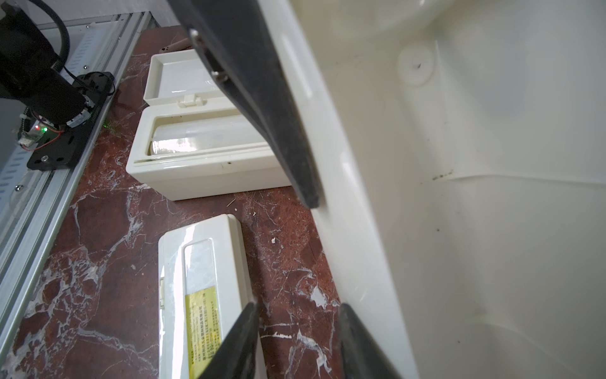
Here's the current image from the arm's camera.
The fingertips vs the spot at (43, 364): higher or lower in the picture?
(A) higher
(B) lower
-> A
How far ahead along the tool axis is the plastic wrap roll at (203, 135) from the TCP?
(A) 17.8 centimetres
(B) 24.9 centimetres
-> A
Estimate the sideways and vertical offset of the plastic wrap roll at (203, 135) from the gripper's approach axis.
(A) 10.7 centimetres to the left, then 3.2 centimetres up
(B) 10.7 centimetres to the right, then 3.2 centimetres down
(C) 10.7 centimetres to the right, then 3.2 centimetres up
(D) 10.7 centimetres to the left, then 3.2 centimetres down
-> A
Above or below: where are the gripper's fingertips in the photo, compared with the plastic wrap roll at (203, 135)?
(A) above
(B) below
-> B
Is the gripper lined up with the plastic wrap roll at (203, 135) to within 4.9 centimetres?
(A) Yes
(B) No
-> B
